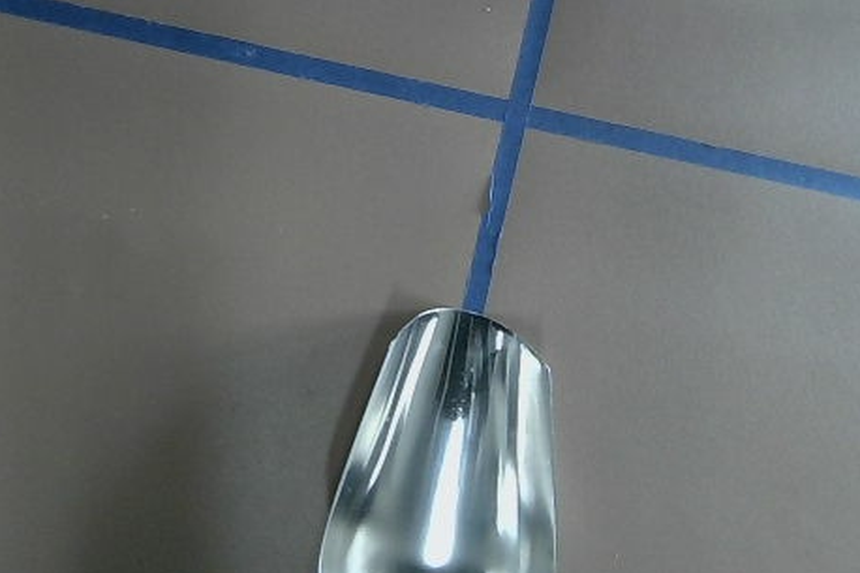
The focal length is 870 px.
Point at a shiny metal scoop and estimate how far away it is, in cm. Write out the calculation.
Position in the image: (442, 526)
Endpoints: (346, 468), (552, 468)
Span in pixels = 552 - 346 = 206 px
Real span ~ 8.9 cm
Distance = focal length * real span / span in pixels = 870 * 8.9 / 206 = 37.6 cm
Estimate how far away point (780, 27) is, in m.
0.383
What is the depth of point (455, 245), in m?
0.376
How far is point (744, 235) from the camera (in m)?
0.386
